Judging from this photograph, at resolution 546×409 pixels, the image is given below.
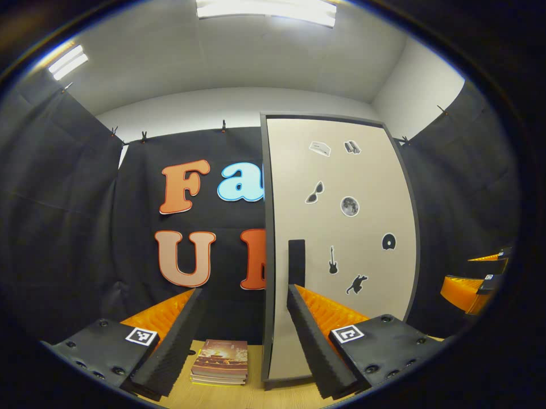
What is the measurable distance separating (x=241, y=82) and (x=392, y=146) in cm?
213.9

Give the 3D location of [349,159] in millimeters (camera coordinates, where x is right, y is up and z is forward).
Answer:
(193, 123, 411)

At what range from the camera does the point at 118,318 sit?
486mm

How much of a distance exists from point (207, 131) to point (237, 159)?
35.7 cm

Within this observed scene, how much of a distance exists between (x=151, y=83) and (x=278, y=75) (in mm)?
1567

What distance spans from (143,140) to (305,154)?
1198mm

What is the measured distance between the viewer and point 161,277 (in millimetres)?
735

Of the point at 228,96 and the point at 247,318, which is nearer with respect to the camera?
the point at 247,318

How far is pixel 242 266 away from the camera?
30.12 inches

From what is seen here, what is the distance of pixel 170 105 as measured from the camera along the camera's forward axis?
5.235ft

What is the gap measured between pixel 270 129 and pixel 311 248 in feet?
1.111

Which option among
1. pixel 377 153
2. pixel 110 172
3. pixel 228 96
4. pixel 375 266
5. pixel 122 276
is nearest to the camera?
pixel 375 266

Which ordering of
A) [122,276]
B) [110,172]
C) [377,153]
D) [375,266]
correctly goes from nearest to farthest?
[375,266]
[377,153]
[122,276]
[110,172]

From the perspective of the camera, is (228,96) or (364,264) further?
(228,96)

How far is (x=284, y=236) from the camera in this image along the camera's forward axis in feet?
1.179

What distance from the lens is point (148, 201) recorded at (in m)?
0.837

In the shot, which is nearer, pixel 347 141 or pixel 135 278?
pixel 347 141

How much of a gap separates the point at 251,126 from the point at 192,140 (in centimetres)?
41.2

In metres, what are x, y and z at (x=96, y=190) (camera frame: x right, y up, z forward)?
(-0.934, 0.092, 0.630)

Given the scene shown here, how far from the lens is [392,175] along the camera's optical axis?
0.407 meters

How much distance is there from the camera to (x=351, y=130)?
43.9cm

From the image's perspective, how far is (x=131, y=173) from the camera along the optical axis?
0.850 metres

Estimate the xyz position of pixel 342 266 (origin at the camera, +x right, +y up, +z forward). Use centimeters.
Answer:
(14.9, -14.5, 34.2)
